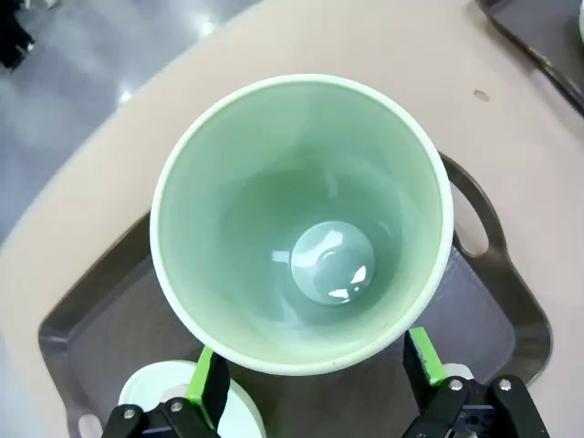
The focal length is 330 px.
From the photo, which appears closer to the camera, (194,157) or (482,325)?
(194,157)

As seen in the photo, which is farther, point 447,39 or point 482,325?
point 447,39

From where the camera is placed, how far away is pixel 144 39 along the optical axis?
4.542ft

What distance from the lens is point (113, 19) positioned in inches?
57.65

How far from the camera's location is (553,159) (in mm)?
251

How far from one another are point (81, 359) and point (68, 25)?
2280mm

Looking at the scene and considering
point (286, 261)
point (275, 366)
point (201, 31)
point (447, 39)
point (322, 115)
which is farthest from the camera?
point (201, 31)

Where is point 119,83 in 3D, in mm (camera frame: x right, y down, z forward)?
(-794, -678, 1339)

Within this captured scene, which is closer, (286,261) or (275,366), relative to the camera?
(275,366)

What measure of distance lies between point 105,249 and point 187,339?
0.367ft

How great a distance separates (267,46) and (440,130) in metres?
0.186

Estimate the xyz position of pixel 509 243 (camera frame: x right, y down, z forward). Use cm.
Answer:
(19.2, 1.5, 24.0)

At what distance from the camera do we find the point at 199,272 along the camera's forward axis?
0.356 ft

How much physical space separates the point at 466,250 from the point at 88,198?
340mm

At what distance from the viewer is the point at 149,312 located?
24.1 cm

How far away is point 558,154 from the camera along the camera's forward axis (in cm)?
25.1

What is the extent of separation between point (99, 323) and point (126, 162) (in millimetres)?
148

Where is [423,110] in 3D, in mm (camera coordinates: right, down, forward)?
(125, -105, 271)

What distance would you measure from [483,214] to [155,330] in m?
0.280

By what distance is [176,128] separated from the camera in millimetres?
286

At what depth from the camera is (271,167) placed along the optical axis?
0.132 meters

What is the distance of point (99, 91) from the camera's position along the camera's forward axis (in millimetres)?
1346

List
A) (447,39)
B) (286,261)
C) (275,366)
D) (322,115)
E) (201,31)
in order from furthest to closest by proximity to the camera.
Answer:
(201,31)
(447,39)
(286,261)
(322,115)
(275,366)
